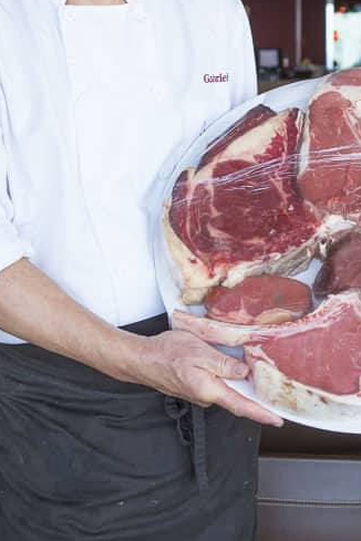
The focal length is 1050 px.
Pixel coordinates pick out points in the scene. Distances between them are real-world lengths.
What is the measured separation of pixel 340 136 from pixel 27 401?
53 centimetres

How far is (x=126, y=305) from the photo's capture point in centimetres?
135

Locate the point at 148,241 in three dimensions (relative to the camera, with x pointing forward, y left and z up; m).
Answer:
(1.34, 0.04, 0.04)

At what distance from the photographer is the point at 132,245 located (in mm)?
1339

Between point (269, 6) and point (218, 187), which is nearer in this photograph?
point (218, 187)

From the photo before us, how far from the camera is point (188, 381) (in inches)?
46.1

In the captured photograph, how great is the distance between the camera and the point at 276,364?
1.17 m

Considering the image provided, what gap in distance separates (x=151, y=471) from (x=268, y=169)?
0.44 m

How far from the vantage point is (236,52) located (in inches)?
57.6

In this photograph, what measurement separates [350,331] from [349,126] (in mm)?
252

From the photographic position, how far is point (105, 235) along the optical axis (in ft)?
4.37

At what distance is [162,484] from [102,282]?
29 centimetres

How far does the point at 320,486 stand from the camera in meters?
1.92

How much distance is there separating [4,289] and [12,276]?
0.06ft

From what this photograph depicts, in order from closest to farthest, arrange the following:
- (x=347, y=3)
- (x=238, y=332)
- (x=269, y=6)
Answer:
(x=238, y=332) < (x=269, y=6) < (x=347, y=3)

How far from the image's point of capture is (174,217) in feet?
4.13

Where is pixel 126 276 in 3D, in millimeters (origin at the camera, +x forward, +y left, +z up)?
(1340, 68, -7)

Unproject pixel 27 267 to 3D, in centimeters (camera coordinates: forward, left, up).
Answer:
(125, 18, 0)

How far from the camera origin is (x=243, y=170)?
49.1 inches

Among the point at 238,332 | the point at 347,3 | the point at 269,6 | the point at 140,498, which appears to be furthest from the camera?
the point at 347,3

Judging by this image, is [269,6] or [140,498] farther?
[269,6]

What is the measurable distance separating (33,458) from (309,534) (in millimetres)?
737
